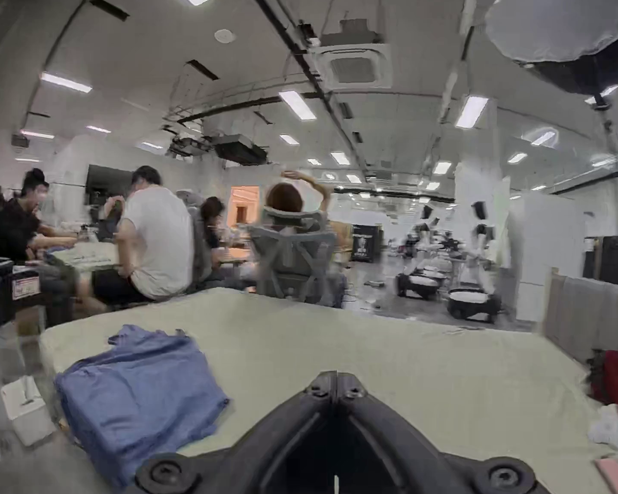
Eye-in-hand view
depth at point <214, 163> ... 25 feet
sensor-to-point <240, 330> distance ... 3 feet
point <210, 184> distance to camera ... 25 feet
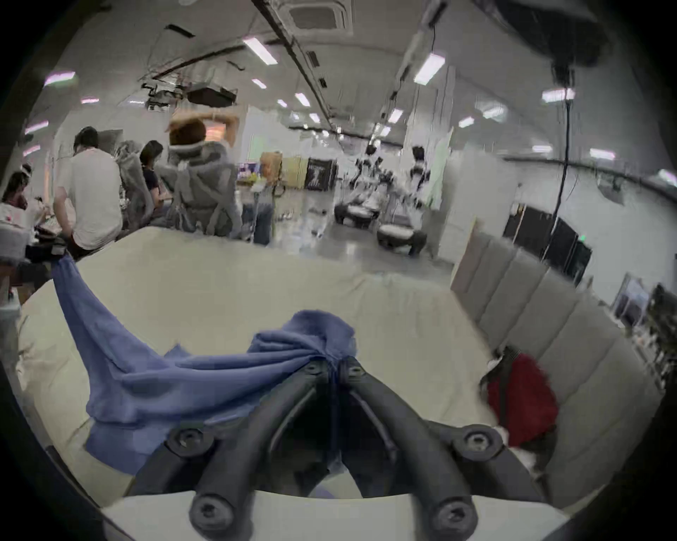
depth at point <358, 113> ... 19 feet
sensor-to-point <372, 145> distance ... 10 feet
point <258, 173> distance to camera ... 5 feet
